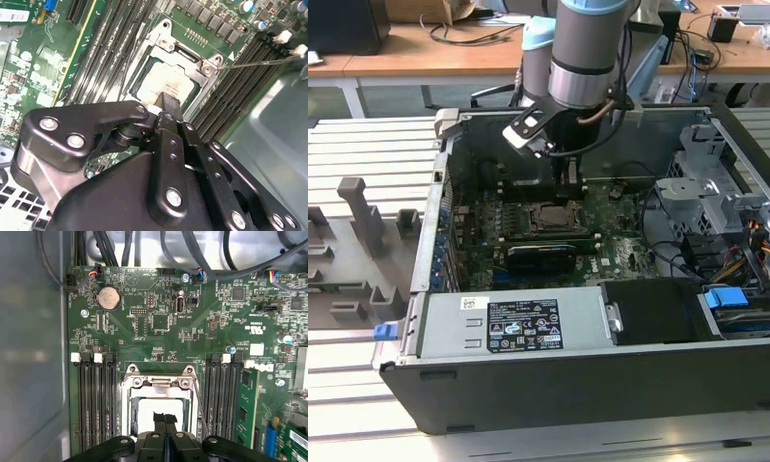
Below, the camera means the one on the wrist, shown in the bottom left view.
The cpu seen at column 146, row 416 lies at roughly 18.6cm from the camera.
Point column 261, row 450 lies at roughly 20.2cm from the camera.
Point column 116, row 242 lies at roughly 19.3cm from the camera.
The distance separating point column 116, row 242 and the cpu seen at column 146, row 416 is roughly 17.7cm.
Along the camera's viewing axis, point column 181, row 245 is 19.2cm out.
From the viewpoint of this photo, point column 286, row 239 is 16.7cm away.
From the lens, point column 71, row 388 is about 19.0cm away.
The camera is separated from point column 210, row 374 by 18.8cm.
